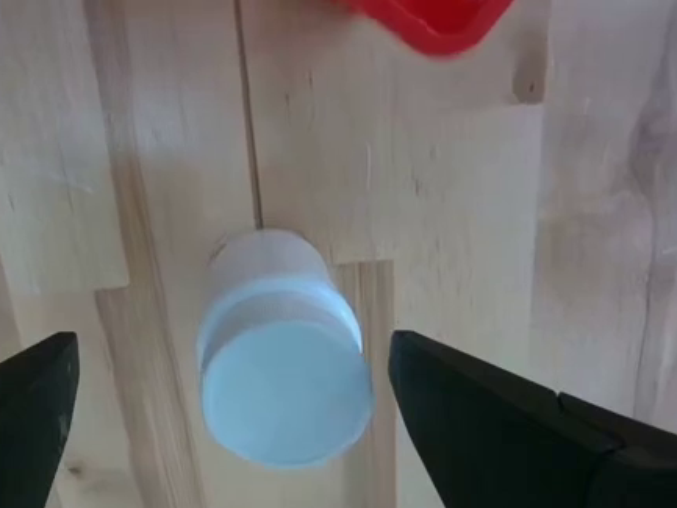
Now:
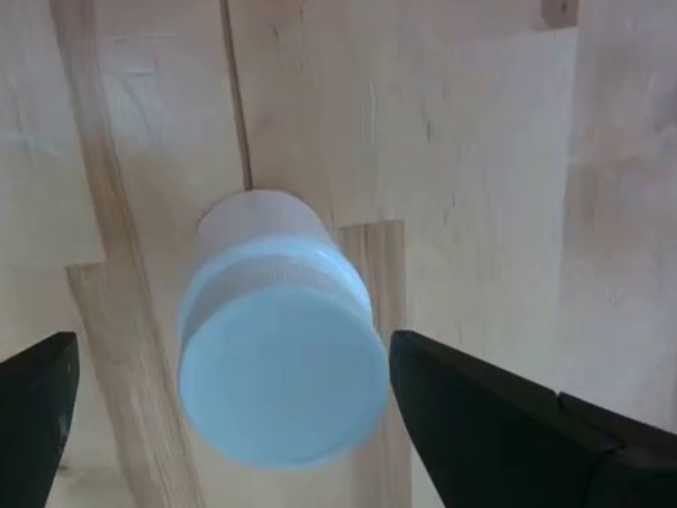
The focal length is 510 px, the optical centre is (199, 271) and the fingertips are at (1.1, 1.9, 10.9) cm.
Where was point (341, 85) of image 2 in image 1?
[342, 142]
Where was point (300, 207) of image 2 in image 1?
[304, 246]
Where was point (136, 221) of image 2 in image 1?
[158, 250]
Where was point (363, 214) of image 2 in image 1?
[358, 254]
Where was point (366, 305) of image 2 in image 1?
[358, 337]
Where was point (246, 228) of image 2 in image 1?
[257, 266]
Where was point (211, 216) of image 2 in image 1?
[227, 251]
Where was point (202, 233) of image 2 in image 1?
[218, 266]
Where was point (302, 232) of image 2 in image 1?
[305, 271]
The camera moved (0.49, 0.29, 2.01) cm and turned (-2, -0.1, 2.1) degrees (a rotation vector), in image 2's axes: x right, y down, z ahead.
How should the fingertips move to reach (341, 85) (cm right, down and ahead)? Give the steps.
In image 1: (342, 142)
Lens distortion: small
Without the rotation = (342, 142) rotated by (2, 0.1, -2.1) degrees = (339, 118)
Shift in y = 118 - 85 = 33 px
Pixels from centre = 118 - 271 = -153 px
Depth = (focal length * move down - pixels from centre * move ahead) / shift = (510 * 0.29 - (-153) * 2.01) / 33 = (147.9 - (-307.53)) / 33 = 455.43 / 33 = 13.8 cm
Right of the camera = (x - centre x) * depth / focal length = (341 - 199) * 13.8 / 510 = 3.8 cm
Down from the camera = (y - centre y) * depth / focal length = (85 - 271) * 13.8 / 510 = -5.0 cm
Offset = (right, down, depth) - fingertips = (3.8, -5.0, 13.8) - (1.1, 1.9, 10.9) = (2.7, -6.9, 2.9) cm
Would the fingertips close on that exact spot? no
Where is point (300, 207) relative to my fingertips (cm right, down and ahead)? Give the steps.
In image 1: (304, 246)
Lens distortion: small
Without the rotation = (304, 246) rotated by (2, 0.1, -2.1) degrees = (304, 224)
Shift in y = 224 - 207 = 17 px
Pixels from centre = 224 - 271 = -47 px
Depth = (focal length * move down - pixels from centre * move ahead) / shift = (510 * 0.29 - (-47) * 2.01) / 17 = (147.9 - (-94.47)) / 17 = 242.37 / 17 = 14.3 cm
Right of the camera = (x - centre x) * depth / focal length = (300 - 199) * 14.3 / 510 = 2.8 cm
Down from the camera = (y - centre y) * depth / focal length = (207 - 271) * 14.3 / 510 = -1.8 cm
Offset = (right, down, depth) - fingertips = (2.8, -1.8, 14.3) - (1.1, 1.9, 10.9) = (1.7, -3.7, 3.4) cm
Would the fingertips close on that exact spot? no
